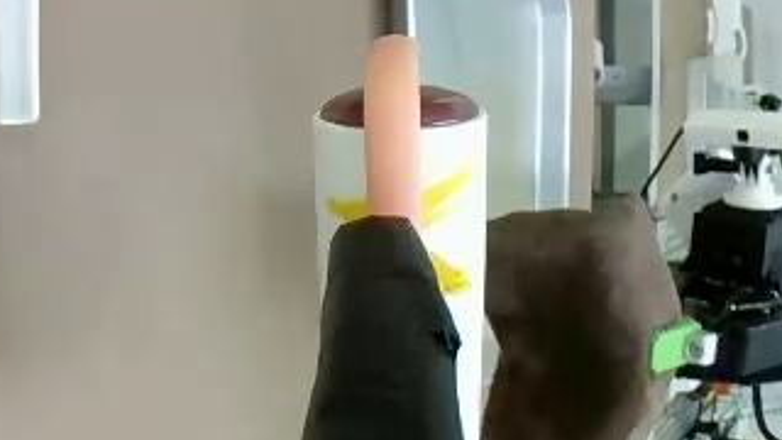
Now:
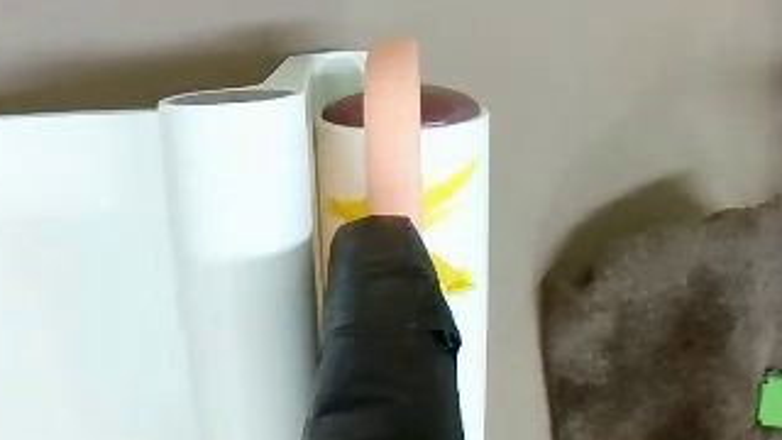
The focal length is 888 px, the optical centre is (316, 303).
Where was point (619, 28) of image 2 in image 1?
out of view
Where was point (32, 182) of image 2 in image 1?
out of view
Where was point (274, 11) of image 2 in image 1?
out of view
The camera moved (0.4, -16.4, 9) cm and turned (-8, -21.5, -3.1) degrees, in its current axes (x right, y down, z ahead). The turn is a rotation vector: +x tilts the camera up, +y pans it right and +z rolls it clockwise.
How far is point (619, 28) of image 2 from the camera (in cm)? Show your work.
In image 1: out of view, so can't triangulate
Estimated depth ~ 31.7 cm
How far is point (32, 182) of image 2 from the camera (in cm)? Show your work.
In image 1: out of view, so can't triangulate
Estimated depth ~ 18.1 cm
